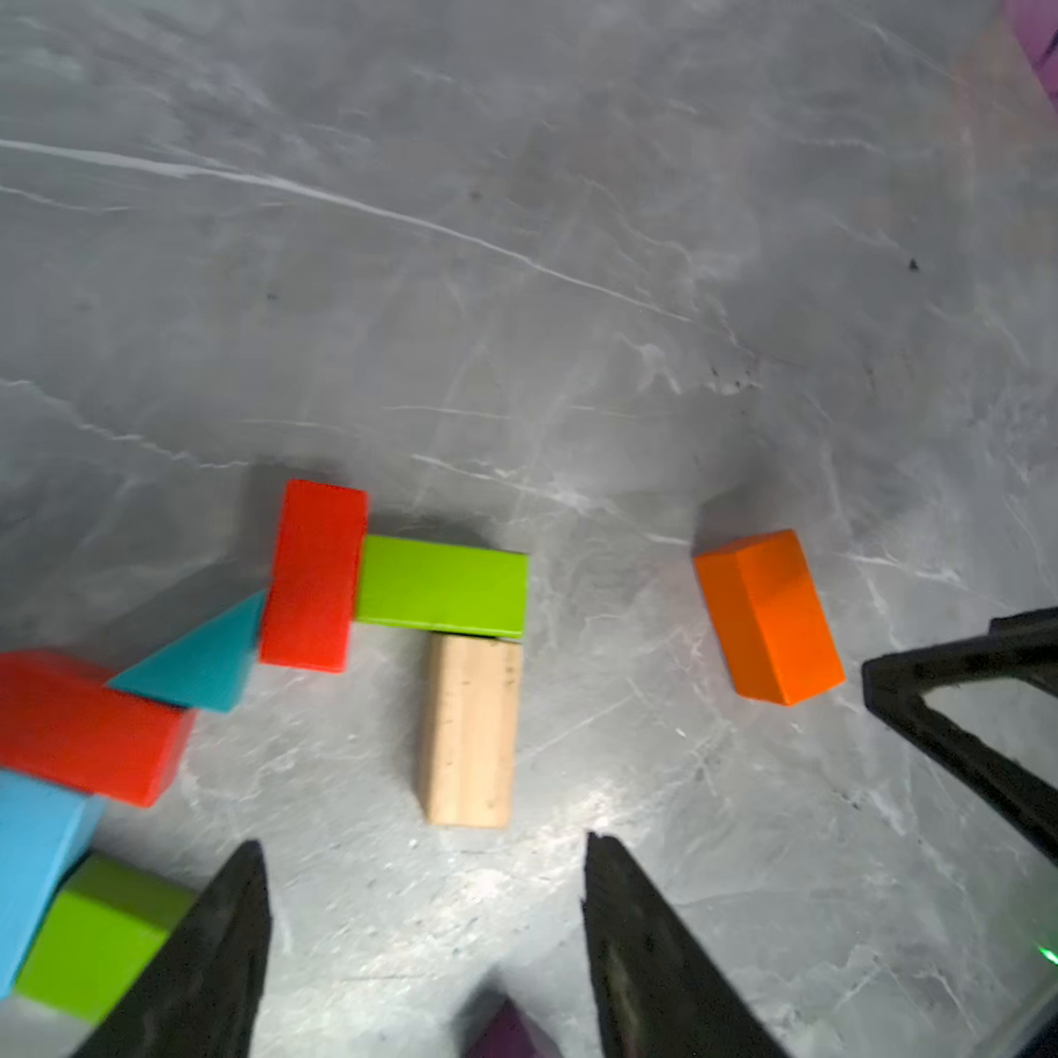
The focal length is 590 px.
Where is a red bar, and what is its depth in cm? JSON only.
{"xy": [322, 526], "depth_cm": 20.2}
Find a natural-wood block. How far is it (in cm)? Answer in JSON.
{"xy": [469, 740], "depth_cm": 20.3}
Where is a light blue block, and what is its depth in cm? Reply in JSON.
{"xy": [28, 835], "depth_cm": 17.7}
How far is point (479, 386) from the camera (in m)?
0.25
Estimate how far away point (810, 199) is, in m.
0.29
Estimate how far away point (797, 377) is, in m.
0.28
